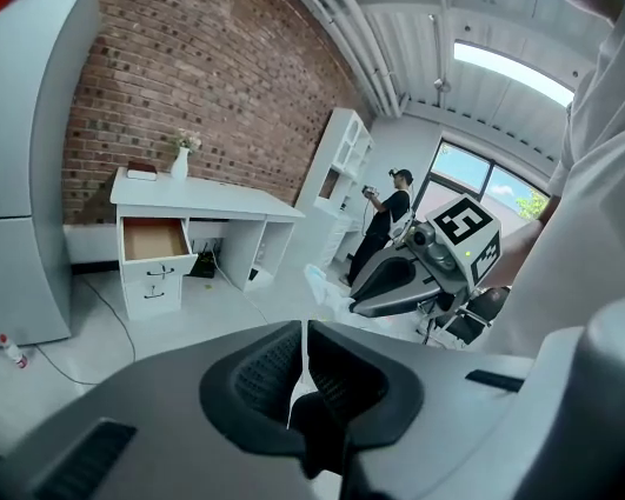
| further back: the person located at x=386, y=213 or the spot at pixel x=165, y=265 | person located at x=386, y=213 |
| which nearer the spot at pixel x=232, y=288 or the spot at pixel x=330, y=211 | spot at pixel x=232, y=288 |
